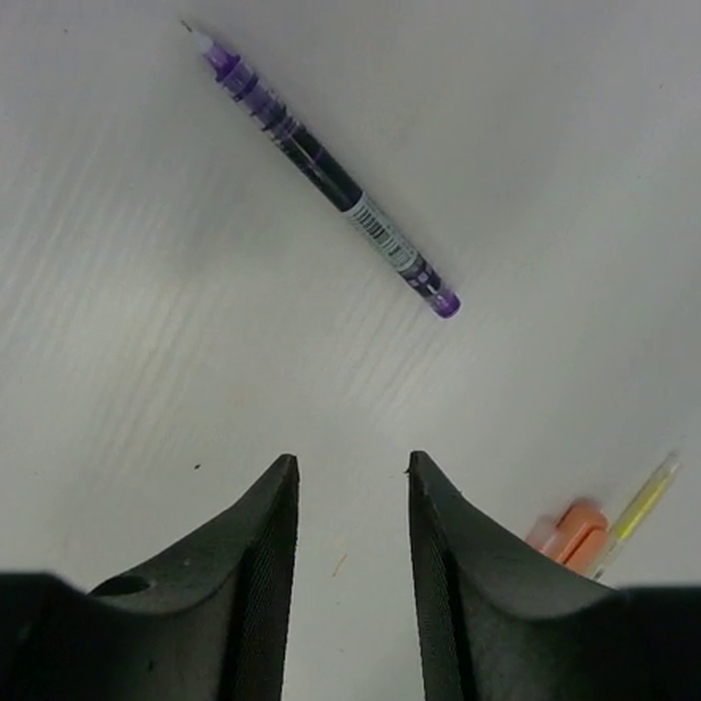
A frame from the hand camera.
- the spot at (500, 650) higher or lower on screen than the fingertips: lower
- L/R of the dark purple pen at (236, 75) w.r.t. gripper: left
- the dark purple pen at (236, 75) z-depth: 16.2 cm
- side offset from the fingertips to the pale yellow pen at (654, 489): right: 16.6 cm
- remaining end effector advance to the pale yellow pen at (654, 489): 9.3 cm
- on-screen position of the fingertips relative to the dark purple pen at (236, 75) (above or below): below
